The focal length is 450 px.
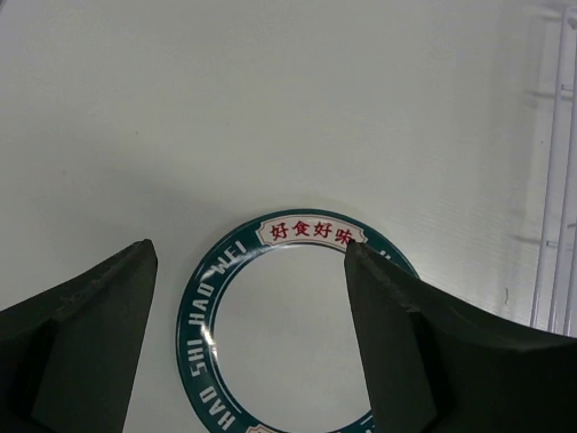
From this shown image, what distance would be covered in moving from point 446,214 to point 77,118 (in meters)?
0.299

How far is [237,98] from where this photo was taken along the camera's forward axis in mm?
349

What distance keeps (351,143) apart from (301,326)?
5.51 inches

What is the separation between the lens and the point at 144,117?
35.1 centimetres

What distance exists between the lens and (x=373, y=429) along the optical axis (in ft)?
1.008

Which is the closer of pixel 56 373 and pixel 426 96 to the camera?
pixel 56 373

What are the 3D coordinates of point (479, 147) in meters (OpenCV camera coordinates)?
(0.141, -0.051, 0.336)

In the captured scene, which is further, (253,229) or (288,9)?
(288,9)

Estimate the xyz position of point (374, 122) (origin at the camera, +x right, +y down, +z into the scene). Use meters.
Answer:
(0.065, -0.072, 0.341)

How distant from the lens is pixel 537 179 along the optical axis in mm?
331

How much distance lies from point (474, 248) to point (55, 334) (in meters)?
0.303

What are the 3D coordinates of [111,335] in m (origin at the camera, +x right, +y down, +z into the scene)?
(-0.043, 0.029, 0.107)

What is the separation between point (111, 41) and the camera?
0.361 meters

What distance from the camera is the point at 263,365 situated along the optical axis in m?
0.318

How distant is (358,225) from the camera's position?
0.328 metres

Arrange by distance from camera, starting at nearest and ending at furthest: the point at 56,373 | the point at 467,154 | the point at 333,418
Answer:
the point at 56,373, the point at 333,418, the point at 467,154

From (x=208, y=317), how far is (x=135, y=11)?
0.258 metres

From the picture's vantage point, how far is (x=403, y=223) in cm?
33.1

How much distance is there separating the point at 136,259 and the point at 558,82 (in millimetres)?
343

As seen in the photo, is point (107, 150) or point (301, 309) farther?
point (107, 150)

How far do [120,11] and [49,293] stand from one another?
13.35 inches

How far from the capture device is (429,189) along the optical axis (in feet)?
1.094

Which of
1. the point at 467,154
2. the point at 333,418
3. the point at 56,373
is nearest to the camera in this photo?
the point at 56,373
